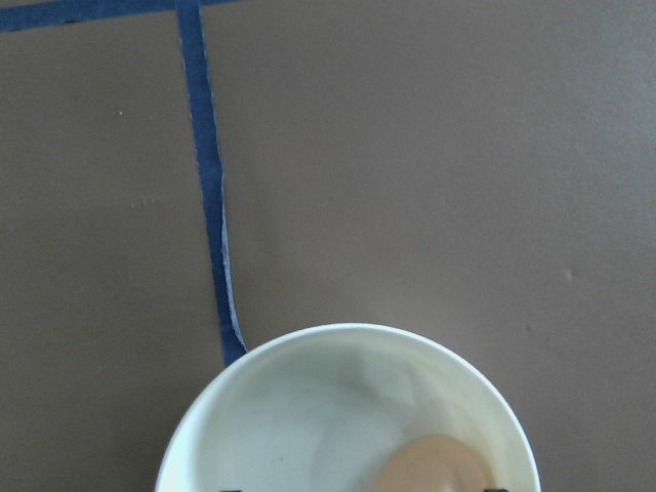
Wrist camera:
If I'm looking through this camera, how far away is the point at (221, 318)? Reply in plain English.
Measured from the camera, the point at (221, 318) is 19.4 centimetres away.
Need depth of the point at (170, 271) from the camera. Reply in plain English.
The z-distance from the camera to the point at (170, 271) is 19.3 centimetres.
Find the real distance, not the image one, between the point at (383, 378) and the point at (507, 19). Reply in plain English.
The 3D distance between the point at (383, 378) and the point at (507, 19) comes to 15.7 centimetres.
